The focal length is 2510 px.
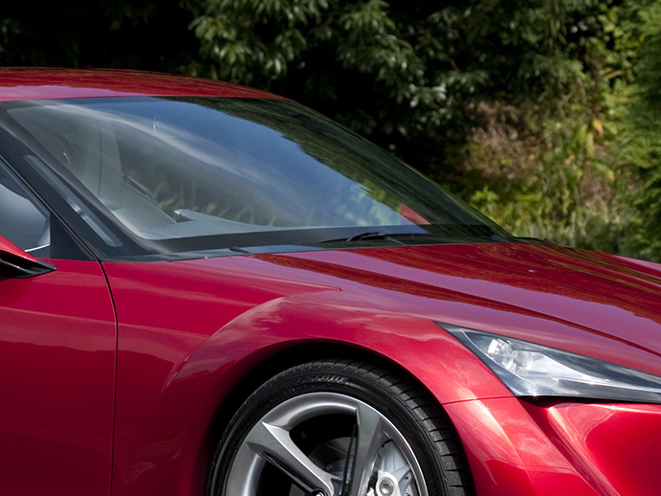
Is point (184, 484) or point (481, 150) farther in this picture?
point (481, 150)

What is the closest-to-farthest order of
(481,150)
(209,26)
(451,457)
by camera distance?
(451,457) → (209,26) → (481,150)

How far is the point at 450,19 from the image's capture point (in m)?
20.1

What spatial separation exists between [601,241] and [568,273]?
11734mm

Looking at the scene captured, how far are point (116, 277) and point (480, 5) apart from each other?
14121 mm

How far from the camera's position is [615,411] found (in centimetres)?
576

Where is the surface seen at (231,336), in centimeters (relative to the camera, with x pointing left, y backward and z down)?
(24, -604, 21)

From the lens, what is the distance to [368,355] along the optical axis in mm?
5939

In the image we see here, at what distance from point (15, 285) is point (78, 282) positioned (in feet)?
0.59

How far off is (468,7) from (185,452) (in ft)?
48.0

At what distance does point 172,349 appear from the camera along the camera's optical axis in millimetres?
6108

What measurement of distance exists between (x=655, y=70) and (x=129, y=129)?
29.0 feet

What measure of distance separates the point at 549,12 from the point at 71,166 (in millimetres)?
13872

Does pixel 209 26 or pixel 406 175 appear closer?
pixel 406 175

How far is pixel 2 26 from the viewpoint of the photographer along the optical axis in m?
18.7

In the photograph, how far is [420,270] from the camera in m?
6.30

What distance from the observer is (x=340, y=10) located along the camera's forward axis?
19.1 m

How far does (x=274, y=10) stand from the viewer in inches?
704

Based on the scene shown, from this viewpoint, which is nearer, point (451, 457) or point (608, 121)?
point (451, 457)

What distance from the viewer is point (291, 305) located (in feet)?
19.8

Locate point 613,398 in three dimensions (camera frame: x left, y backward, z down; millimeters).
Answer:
(-641, -5776, 343)

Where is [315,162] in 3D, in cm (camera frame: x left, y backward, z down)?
(4, -712, -24)

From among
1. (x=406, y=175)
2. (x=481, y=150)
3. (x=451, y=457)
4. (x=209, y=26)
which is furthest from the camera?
(x=481, y=150)
